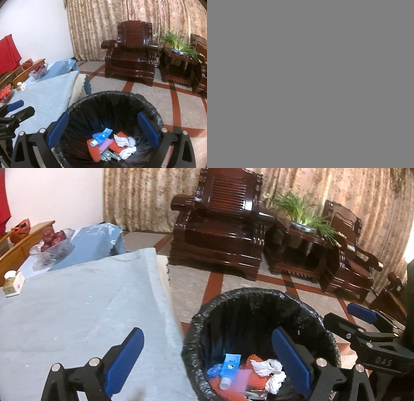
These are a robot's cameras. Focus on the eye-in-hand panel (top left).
| estimated depth of the blue tube at [101, 136] | 0.38 m |
| camera distance the spot at pixel [84, 57] minus the spot at pixel [43, 130] | 2.47 m |
| camera range to the bin at [111, 96] | 0.35 m |
| farther object (the spot at pixel [51, 31] | the spot at pixel [59, 35]) | The spot at pixel [59, 35] |
